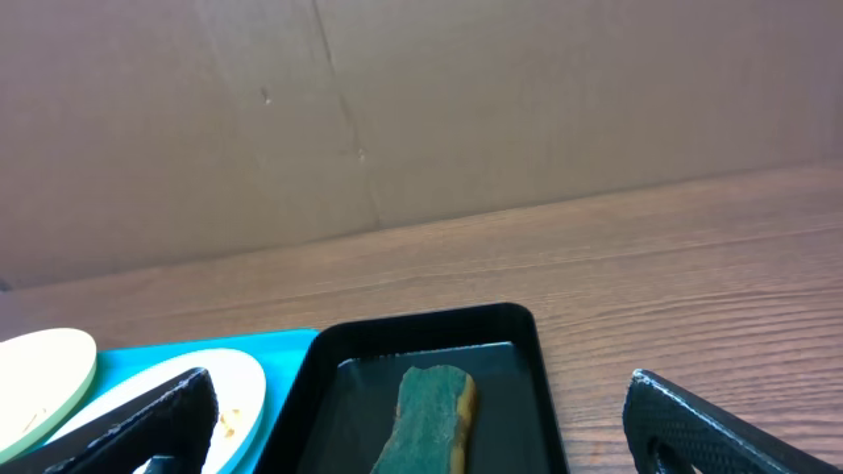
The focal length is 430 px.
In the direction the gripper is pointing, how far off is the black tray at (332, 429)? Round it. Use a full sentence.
The forward distance from the fingertips along the gripper's pointing direction to the black tray at (332, 429) is 16 cm.
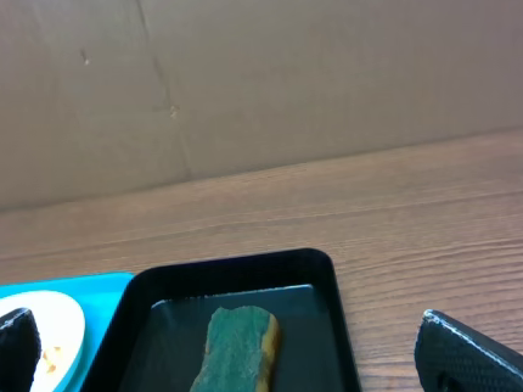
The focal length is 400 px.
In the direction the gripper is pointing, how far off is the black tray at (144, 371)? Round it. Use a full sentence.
The forward distance from the fingertips along the gripper's pointing direction to the black tray at (144, 371) is 15 cm.
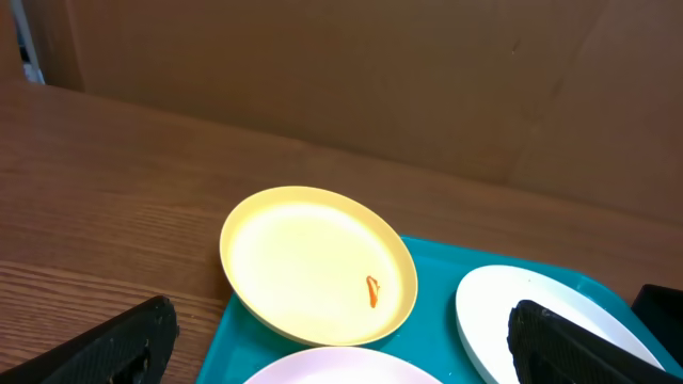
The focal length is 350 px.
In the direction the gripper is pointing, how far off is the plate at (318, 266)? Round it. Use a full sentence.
The forward distance from the fingertips along the gripper's pointing direction to the plate at (318, 266) is 20 cm.
